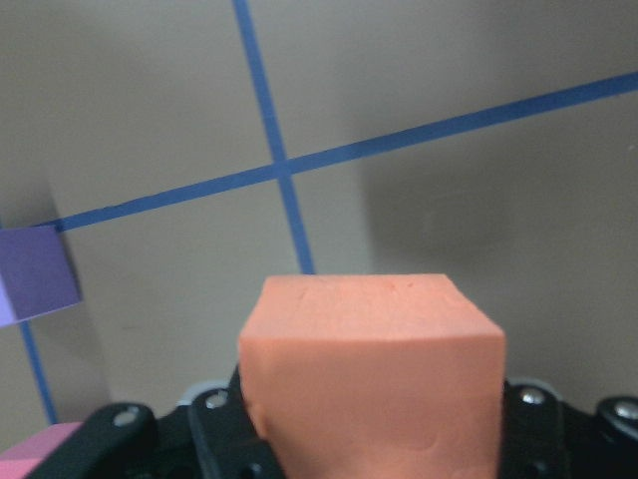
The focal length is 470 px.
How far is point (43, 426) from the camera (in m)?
0.371
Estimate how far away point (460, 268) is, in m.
0.291
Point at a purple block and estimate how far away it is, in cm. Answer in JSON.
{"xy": [38, 284], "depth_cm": 32.5}
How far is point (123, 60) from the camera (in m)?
0.324
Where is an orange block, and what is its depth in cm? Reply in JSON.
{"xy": [371, 373], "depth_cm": 10.6}
